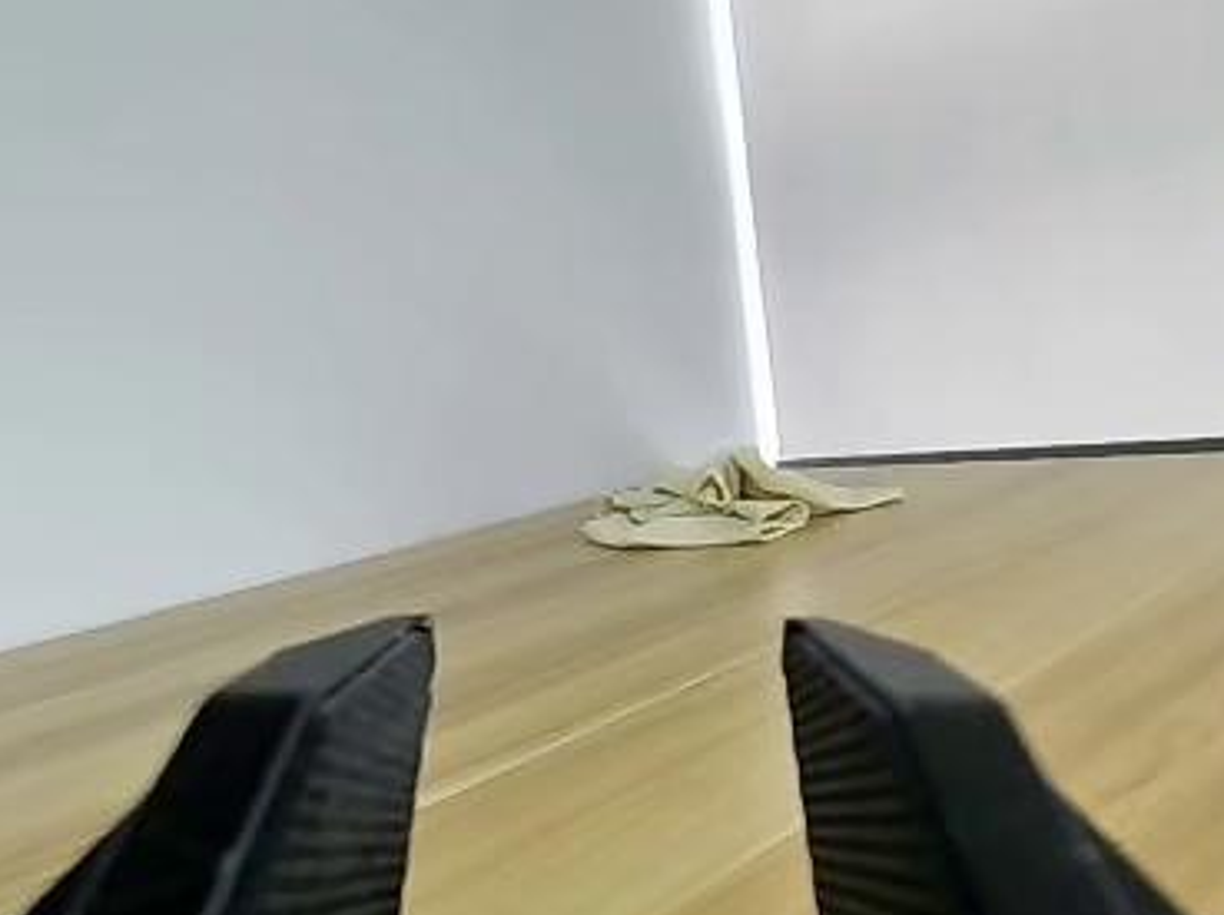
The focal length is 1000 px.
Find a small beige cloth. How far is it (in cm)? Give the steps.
Position in the image: (731, 502)
Endpoints: (608, 498), (900, 498)
Apparent size = 900 - 608 = 292 px
Actual size ≈ 23.4 cm
Distance from the camera = focal length · actual size / apparent size = 1000 · 23.4 / 292 = 80.1 cm
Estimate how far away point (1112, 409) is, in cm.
84.9
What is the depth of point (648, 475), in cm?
98.5
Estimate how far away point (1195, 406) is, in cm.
80.9
